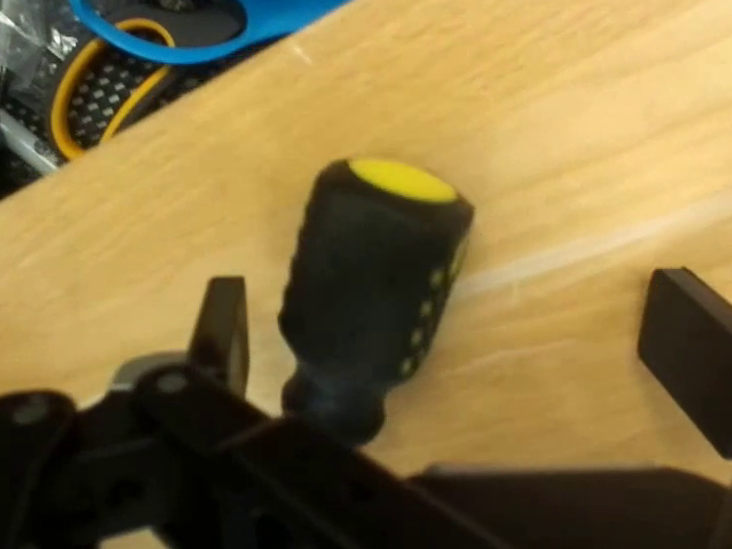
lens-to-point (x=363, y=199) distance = 12 centimeters
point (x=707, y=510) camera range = 8 centimeters
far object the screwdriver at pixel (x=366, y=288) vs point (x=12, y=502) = the screwdriver at pixel (x=366, y=288)
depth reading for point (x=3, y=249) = 15 centimeters
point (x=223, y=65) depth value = 21 centimeters
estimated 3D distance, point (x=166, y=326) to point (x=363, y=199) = 6 centimeters
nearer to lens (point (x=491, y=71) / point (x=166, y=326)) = point (x=491, y=71)
